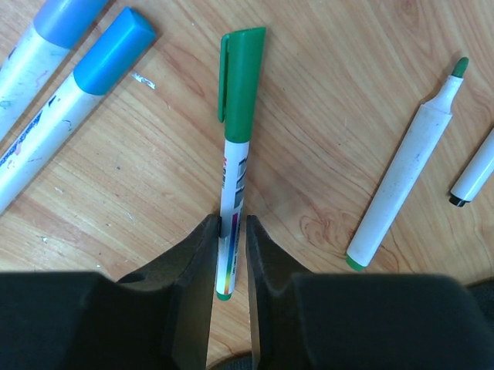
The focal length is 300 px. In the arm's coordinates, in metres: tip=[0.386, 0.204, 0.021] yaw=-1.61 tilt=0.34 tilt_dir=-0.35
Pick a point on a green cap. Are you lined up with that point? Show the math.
Green cap: at (242, 46)
Going straight down, the gripper lands at: (231, 222)
Gap right in the picture ≈ 0.005 m
Gap up in the picture ≈ 0.081 m
Picture right, in the arm's axes = (cos(yaw), sin(yaw)) = (cos(-1.61), sin(-1.61)) = (-0.039, -0.999)
Picture up, in the arm's axes = (-sin(yaw), cos(yaw)) = (0.999, -0.039)
Move = gap right × picture right + gap up × picture up = 0.005 × (-0.039, -0.999) + 0.081 × (0.999, -0.039) = (0.081, -0.008) m
Target = tip + move = (0.386, 0.204) + (0.081, -0.008) = (0.467, 0.196) m
Length of the move = √(0.081² + (-0.008)²) = 0.081 m
Lined up (within 0.02 m)? 0.081 ≥ 0.02, so no
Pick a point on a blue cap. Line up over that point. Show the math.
Blue cap: at (131, 34)
Going straight down, the gripper lands at: (231, 222)
Gap right in the picture ≈ -0.031 m
Gap up in the picture ≈ 0.086 m
Picture right, in the arm's axes = (cos(yaw), sin(yaw)) = (cos(-1.61), sin(-1.61)) = (-0.039, -0.999)
Picture up, in the arm's axes = (-sin(yaw), cos(yaw)) = (0.999, -0.039)
Move = gap right × picture right + gap up × picture up = -0.031 × (-0.039, -0.999) + 0.086 × (0.999, -0.039) = (0.087, 0.028) m
Target = tip + move = (0.386, 0.204) + (0.087, 0.028) = (0.473, 0.232) m
Length of the move = √(0.087² + 0.028²) = 0.091 m
Lined up already (within 0.02 m)? 0.091 ≥ 0.02, so no
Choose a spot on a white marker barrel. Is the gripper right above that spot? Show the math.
White marker barrel: at (479, 169)
Going straight down, the gripper lands at: (231, 222)
Gap right in the picture ≈ 0.117 m
Gap up in the picture ≈ 0.028 m
Picture right, in the arm's axes = (cos(yaw), sin(yaw)) = (cos(-1.61), sin(-1.61)) = (-0.039, -0.999)
Picture up, in the arm's axes = (-sin(yaw), cos(yaw)) = (0.999, -0.039)
Move = gap right × picture right + gap up × picture up = 0.117 × (-0.039, -0.999) + 0.028 × (0.999, -0.039) = (0.023, -0.118) m
Target = tip + move = (0.386, 0.204) + (0.023, -0.118) = (0.409, 0.086) m
Length of the move = √(0.023² + (-0.118)²) = 0.120 m
Lined up (within 0.02 m)? 0.120 ≥ 0.02, so no
